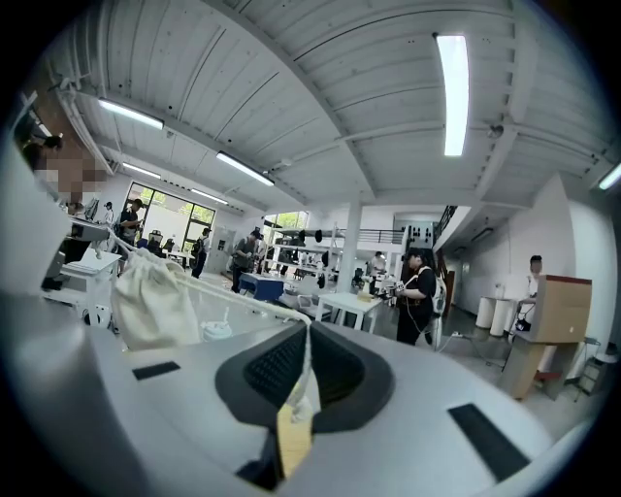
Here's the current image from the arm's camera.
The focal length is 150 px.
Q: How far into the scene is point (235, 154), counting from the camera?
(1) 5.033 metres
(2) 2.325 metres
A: 2
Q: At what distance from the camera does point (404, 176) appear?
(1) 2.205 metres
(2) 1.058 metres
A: 1
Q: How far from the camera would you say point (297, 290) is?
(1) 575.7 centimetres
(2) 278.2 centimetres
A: 2
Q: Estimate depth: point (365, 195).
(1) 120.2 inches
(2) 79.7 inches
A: 1
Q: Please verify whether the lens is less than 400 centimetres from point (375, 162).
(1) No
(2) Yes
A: 2
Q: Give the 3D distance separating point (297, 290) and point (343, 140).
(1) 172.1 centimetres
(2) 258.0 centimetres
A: 2
